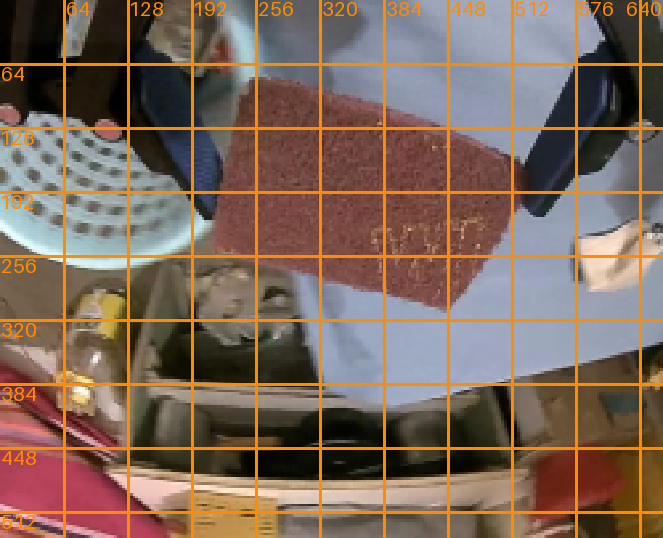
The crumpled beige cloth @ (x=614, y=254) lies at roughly 29.5 cm from the camera.
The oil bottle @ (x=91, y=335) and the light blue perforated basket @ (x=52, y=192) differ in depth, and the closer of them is the light blue perforated basket.
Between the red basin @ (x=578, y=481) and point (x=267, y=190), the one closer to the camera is point (x=267, y=190).
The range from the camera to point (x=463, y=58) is 19.9 cm.
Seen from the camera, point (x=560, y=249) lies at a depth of 30.7 cm.
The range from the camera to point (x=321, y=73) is 20.5 cm.
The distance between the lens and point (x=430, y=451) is 75.5 cm.
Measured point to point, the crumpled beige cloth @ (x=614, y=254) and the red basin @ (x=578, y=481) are 57.1 cm apart.
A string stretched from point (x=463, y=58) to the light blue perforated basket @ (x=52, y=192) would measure 32.3 cm.
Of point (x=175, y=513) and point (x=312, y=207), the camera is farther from point (x=175, y=513).
